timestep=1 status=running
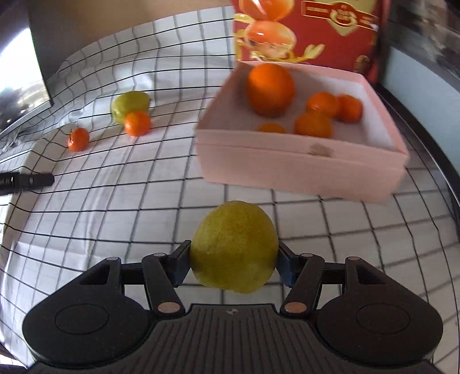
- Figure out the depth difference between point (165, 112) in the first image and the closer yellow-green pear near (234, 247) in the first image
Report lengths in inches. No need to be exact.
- 10 inches
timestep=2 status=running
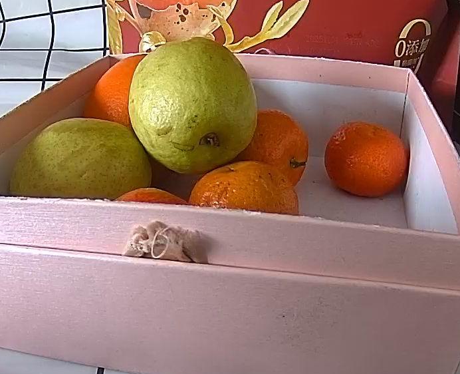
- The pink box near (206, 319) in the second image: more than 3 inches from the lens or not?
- Yes
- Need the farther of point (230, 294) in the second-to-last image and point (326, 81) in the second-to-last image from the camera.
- Point (326, 81) in the second-to-last image
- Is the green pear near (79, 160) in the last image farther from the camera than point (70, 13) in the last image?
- No
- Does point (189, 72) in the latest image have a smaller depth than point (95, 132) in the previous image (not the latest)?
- Yes
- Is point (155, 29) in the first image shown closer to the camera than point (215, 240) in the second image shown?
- No
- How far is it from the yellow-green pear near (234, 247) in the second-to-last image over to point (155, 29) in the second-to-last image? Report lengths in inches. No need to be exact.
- 17 inches
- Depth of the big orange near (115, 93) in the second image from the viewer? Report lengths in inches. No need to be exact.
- 10 inches
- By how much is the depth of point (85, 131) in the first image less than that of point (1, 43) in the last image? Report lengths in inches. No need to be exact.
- 4 inches
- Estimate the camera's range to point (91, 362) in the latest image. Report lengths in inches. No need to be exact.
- 6 inches
